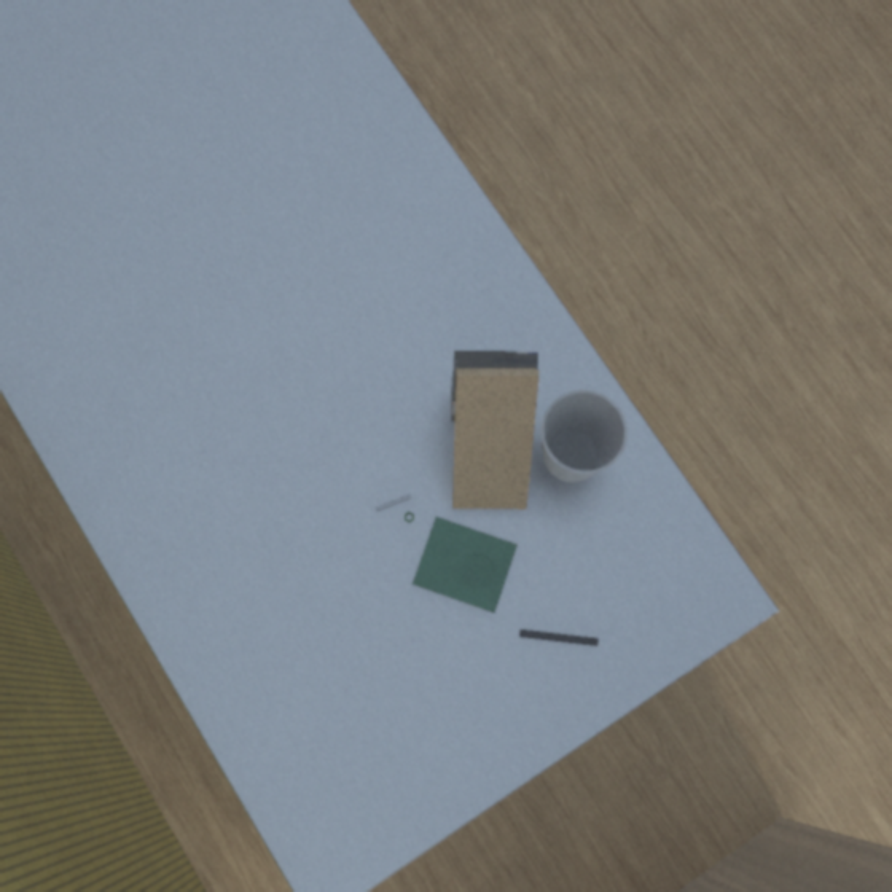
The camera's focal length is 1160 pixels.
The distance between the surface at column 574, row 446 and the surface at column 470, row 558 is 15.7 cm.
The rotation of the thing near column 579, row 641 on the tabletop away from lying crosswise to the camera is 7 degrees.
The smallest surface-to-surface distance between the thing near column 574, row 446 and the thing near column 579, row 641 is 15.2 cm.
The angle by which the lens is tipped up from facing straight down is 13 degrees.
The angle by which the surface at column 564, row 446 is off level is 0 degrees.
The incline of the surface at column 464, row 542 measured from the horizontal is 0 degrees.
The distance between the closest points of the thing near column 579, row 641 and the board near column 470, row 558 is 2.9 cm.
